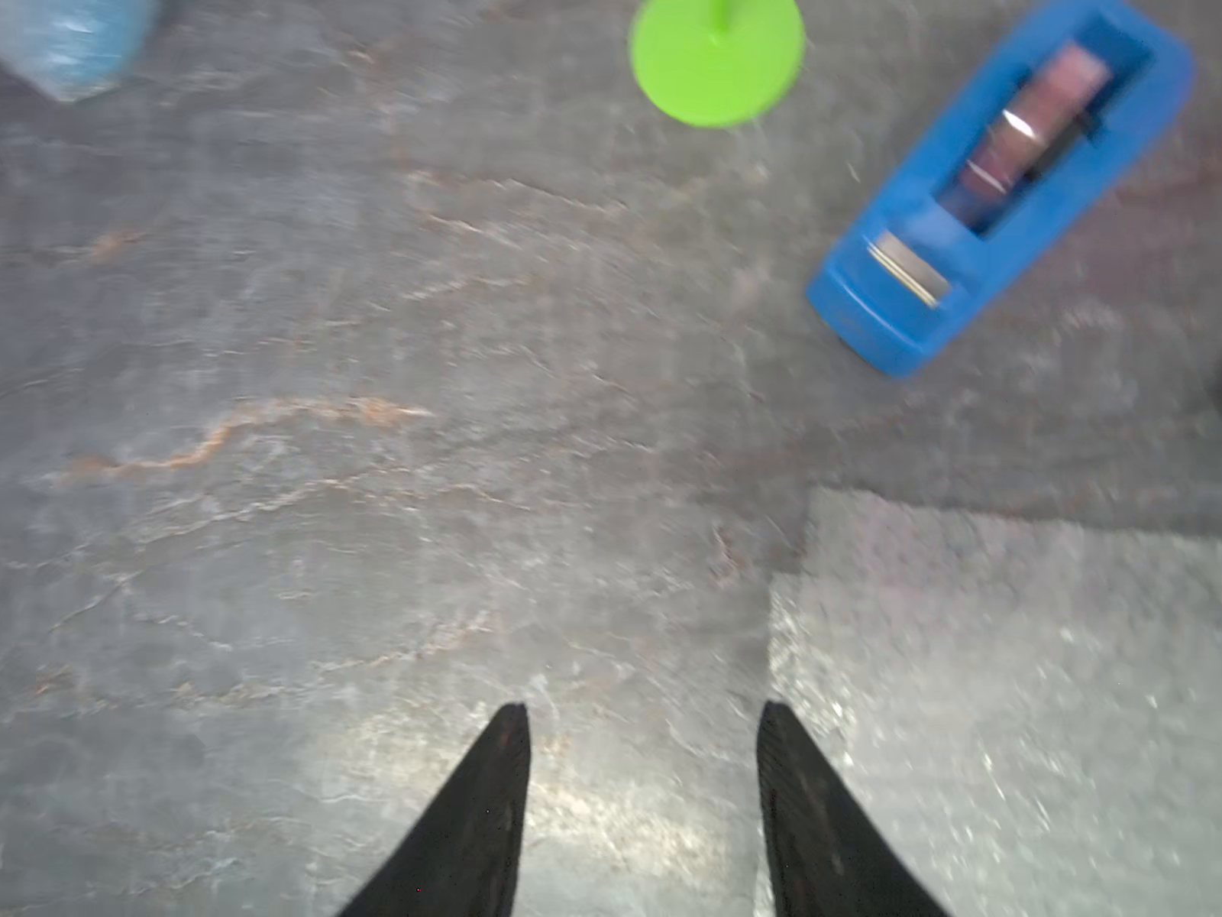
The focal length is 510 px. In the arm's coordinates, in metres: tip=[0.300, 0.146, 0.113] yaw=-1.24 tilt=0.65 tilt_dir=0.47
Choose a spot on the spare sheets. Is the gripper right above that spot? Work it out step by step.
Spare sheets: at (1052, 674)
Going straight down, the gripper lands at: (669, 641)
Offset right in the picture ≈ 0.133 m
Offset up in the picture ≈ -0.008 m
Picture right, in the arm's axes = (cos(yaw), sin(yaw)) = (cos(-1.24), sin(-1.24)) = (0.325, -0.946)
Picture up, in the arm's axes = (-sin(yaw), cos(yaw)) = (0.946, 0.325)
Move = offset right * picture right + offset up * picture up = 0.133 * (0.325, -0.946) + (-0.008) * (0.946, 0.325) = (0.036, -0.128) m
New position = tip + move = (0.300, 0.146) + (0.036, -0.128) = (0.336, 0.018) m
Distance to move = sqrt(0.036^2 + (-0.128)^2) = 0.133 m
Lined up (within 0.02 m)? 0.133 >= 0.02, so no
